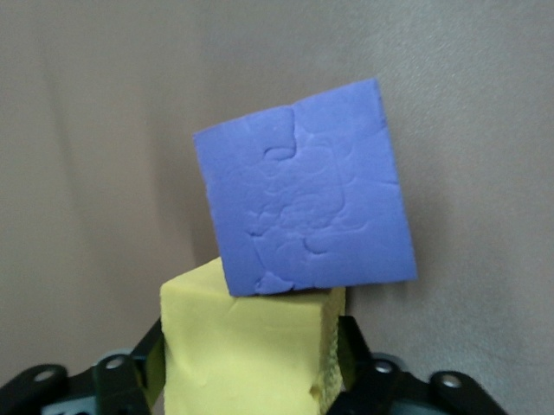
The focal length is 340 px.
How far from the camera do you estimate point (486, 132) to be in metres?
0.137

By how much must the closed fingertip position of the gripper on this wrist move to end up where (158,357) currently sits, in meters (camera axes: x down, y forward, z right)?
(-0.006, -0.035, -0.036)

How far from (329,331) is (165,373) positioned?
69mm

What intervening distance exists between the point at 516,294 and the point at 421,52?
111 millimetres

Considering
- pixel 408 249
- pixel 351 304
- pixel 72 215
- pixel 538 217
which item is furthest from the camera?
pixel 72 215

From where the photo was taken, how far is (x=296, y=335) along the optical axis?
0.370 feet

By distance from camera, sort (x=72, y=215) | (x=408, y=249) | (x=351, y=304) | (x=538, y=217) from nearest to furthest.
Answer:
(x=408, y=249), (x=538, y=217), (x=351, y=304), (x=72, y=215)

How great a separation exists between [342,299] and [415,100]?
94 mm

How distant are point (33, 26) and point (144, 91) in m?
0.093

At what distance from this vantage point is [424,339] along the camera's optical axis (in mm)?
155

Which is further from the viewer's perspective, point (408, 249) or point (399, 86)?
point (399, 86)

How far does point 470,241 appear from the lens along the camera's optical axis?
14.4 centimetres

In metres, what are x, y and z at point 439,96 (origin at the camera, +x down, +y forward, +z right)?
(-0.049, 0.141, 0.068)

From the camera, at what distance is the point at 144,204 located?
198mm

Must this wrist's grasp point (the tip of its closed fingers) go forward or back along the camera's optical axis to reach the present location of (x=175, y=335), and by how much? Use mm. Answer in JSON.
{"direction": "back", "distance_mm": 36}

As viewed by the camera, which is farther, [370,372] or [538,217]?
[538,217]

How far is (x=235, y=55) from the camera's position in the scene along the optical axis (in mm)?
168

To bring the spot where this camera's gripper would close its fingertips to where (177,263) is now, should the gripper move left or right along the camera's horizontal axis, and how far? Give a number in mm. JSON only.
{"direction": "left", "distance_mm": 49}

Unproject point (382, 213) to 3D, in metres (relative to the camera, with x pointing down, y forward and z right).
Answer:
(0.001, 0.099, 0.030)

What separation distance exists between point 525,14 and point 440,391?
0.462ft

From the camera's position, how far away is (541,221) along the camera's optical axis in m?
0.135

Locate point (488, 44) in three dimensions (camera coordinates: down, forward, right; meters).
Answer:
(-0.067, 0.133, 0.084)

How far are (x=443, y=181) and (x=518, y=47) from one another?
58mm

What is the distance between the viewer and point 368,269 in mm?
102

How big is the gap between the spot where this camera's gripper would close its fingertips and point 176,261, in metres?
0.067

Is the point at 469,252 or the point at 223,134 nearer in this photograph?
the point at 223,134

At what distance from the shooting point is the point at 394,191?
9.7 cm
